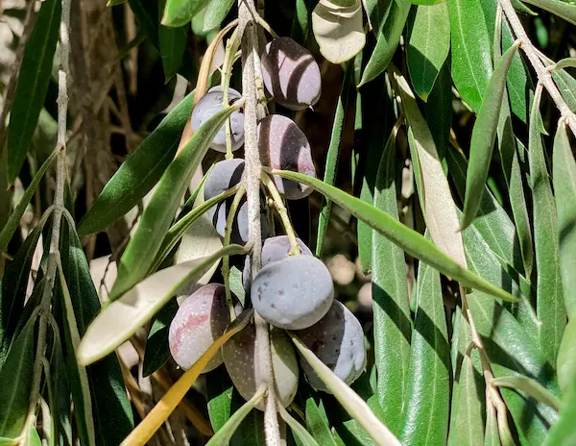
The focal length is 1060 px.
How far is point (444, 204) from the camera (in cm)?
29.9
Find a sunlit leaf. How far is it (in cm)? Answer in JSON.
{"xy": [545, 243], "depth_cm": 28.8}
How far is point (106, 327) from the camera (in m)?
0.24
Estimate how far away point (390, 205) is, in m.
0.34
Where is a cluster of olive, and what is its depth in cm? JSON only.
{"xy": [281, 271], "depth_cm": 26.0}
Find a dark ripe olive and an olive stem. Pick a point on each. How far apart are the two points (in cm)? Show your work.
Dark ripe olive: at (335, 345), depth ≈ 27.4 cm
Olive stem: at (226, 243), depth ≈ 27.7 cm
Gap across the image ≈ 3.9 cm
Depth gap = 27.7 − 27.4 = 0.3 cm
Straight-line distance = √(gap across the image² + depth gap²) = √(3.9² + 0.3²) = 3.9 cm
